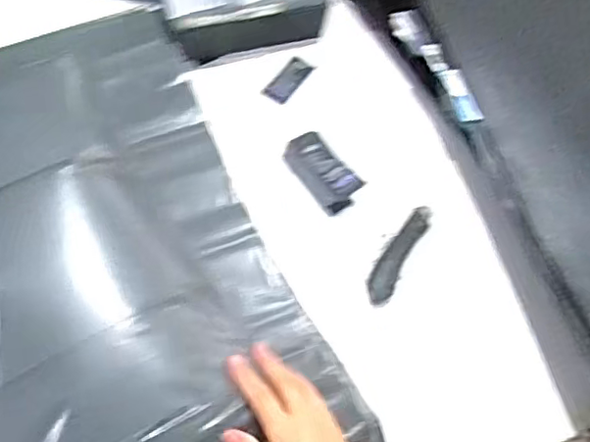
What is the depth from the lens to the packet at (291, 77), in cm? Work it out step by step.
Edges: (305, 60), (271, 99)
Real span across the view ≈ 7.1 cm
Span in pixels = √((305 - 271)² + (99 - 60)²) = 52 px
Focal length ≈ 600 px
Distance = focal length × real span / span in pixels = 600 × 7.1 / 52 = 81.9 cm
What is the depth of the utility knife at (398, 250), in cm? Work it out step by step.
Edges: (425, 206), (371, 304)
Real span across the view ≈ 13.0 cm
Span in pixels = √((425 - 371)² + (304 - 206)²) = 112 px
Distance = focal length × real span / span in pixels = 600 × 13.0 / 112 = 69.6 cm
